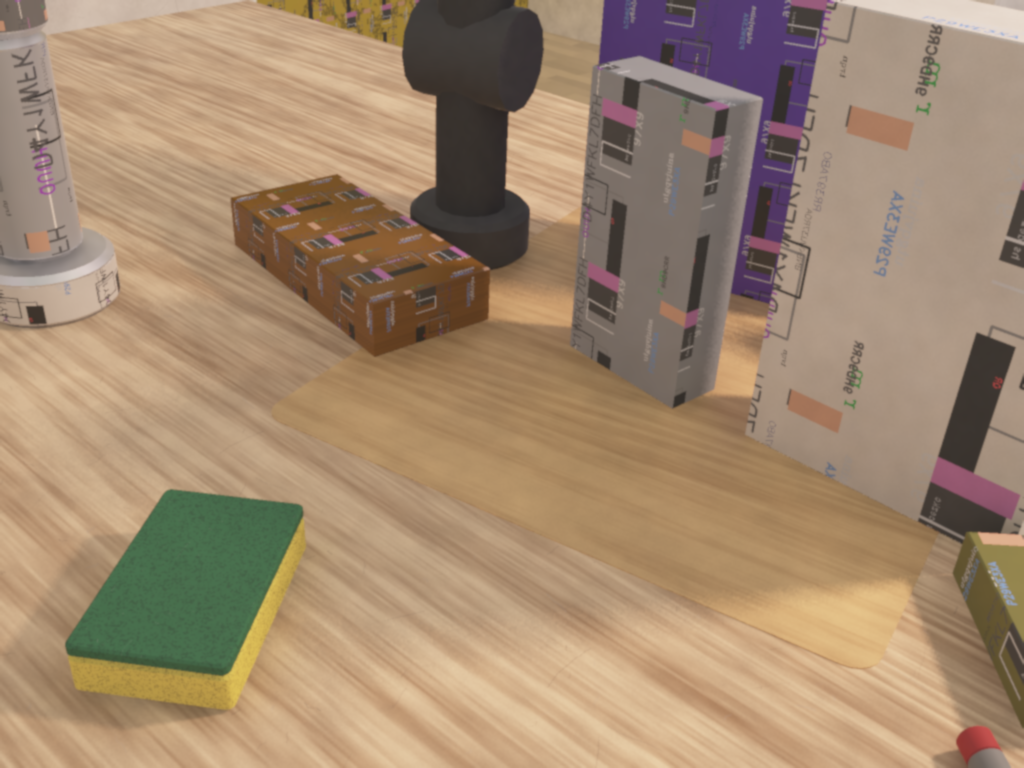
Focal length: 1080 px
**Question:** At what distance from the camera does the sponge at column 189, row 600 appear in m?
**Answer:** About 0.437m.

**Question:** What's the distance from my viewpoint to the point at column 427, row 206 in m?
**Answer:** About 0.762m.

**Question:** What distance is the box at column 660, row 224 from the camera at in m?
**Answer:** About 0.579m.

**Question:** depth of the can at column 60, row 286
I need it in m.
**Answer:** About 0.654m.

